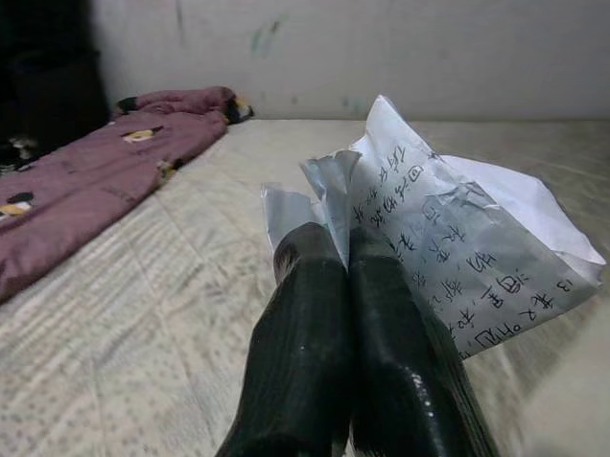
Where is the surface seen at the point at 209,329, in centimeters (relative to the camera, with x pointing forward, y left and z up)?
(53.5, 13.0, -13.8)

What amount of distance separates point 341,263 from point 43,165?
49.55 inches

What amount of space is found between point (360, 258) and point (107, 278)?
67.7 cm

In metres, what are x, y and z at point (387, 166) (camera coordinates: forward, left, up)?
(0.103, -0.022, 0.016)

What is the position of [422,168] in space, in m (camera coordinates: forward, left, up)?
(0.098, -0.029, 0.015)

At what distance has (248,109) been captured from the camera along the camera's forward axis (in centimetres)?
142.5

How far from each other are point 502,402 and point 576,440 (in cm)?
11.5

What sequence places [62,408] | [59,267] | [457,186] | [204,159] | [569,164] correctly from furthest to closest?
1. [204,159]
2. [569,164]
3. [59,267]
4. [62,408]
5. [457,186]

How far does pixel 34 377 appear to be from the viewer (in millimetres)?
486

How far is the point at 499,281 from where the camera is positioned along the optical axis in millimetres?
87

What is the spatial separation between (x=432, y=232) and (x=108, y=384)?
49.1 centimetres

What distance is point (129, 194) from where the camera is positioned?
2.926 ft

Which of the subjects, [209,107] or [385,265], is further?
[209,107]

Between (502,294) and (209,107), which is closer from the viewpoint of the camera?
(502,294)

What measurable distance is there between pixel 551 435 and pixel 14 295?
2.425ft

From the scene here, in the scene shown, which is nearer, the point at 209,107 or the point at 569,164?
the point at 569,164

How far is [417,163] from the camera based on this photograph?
9.8 centimetres

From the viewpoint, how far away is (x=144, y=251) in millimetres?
716

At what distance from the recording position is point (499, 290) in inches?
3.43

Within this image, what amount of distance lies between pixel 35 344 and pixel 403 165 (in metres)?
0.610

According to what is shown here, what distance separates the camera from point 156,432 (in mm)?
410

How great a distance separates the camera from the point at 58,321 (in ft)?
1.872

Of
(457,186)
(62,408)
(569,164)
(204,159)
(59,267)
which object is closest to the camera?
(457,186)
